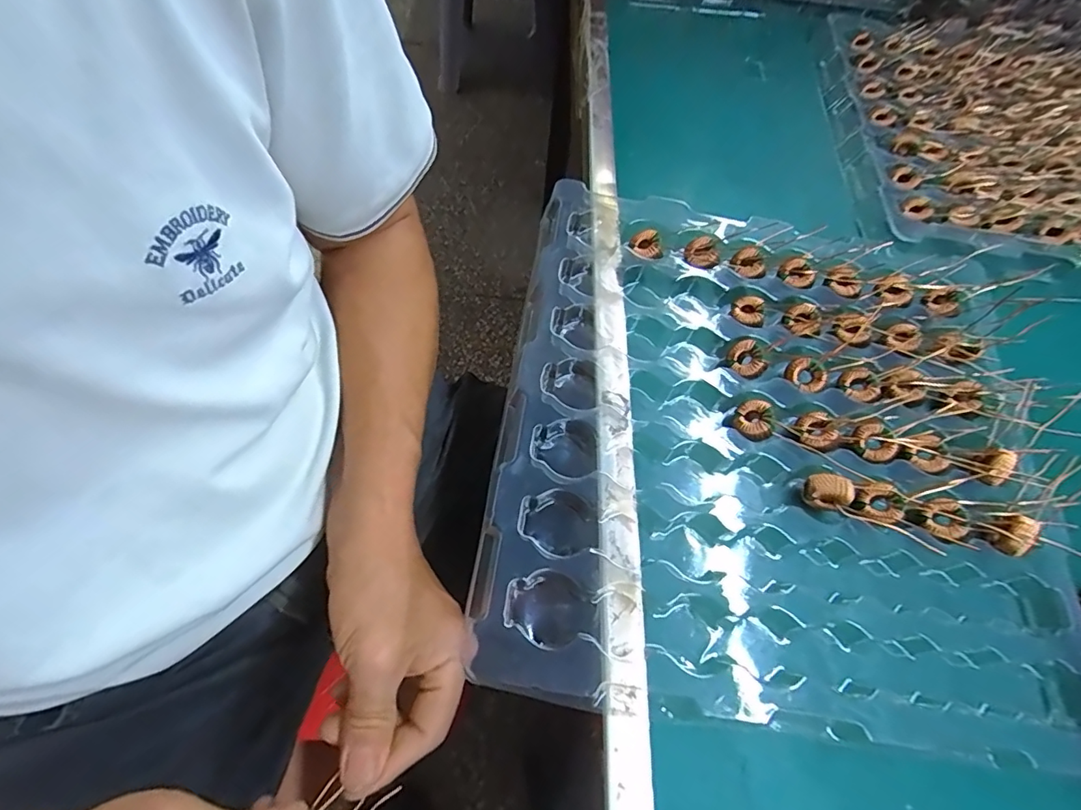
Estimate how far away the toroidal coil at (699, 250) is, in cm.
31.9
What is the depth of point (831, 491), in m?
0.251
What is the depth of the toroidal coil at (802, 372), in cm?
28.6
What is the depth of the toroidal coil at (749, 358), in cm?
28.6
